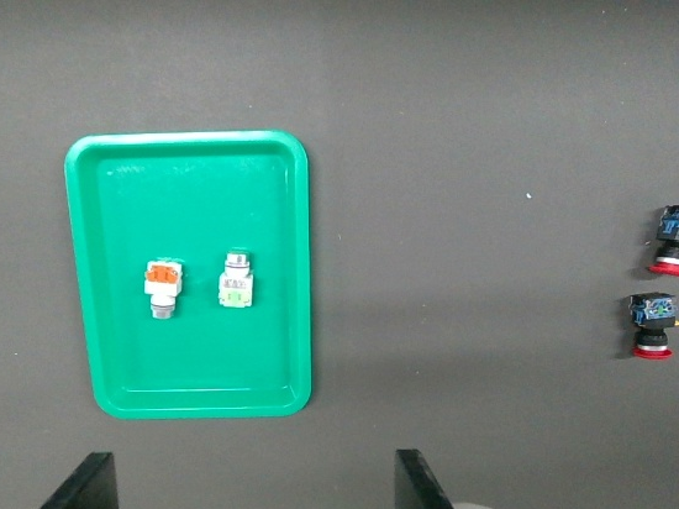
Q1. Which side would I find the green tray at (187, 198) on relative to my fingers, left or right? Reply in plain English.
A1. Measured against the claw, the green tray lies left.

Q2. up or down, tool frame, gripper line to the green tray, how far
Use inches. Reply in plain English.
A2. For the arm to point straight at the green tray, its up/down shift in the gripper's own frame is 5.8 in up.

